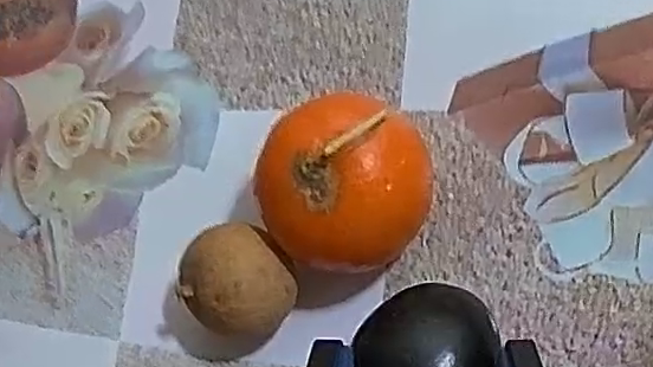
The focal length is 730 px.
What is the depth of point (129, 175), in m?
0.182
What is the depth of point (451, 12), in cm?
17.6
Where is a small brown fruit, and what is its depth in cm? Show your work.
Pixel: (231, 278)
Edges: (193, 239), (278, 325)
Size in pixels = sqrt((278 - 193)**2 + (325 - 239)**2) = 121 px
Physical size ~ 2.5 cm
Depth = focal length * physical size / size in pixels = 730 * 2.5 / 121 = 15.1 cm
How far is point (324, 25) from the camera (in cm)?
18.3
